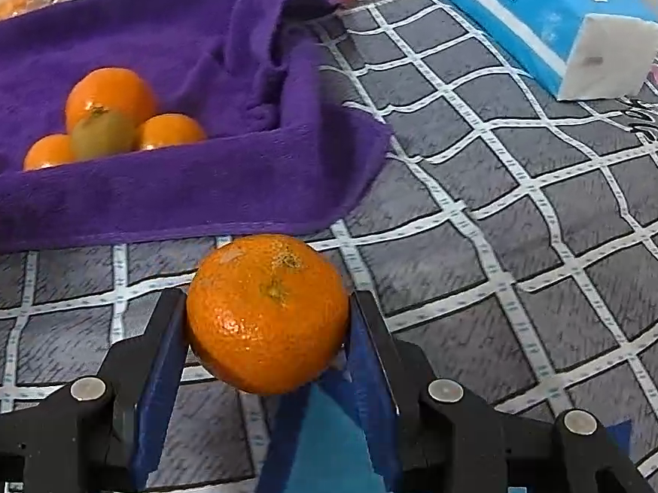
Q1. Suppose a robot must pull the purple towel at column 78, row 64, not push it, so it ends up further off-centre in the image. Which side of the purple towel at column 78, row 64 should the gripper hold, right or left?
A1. Left

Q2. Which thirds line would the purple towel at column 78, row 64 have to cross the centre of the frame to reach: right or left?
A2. Right

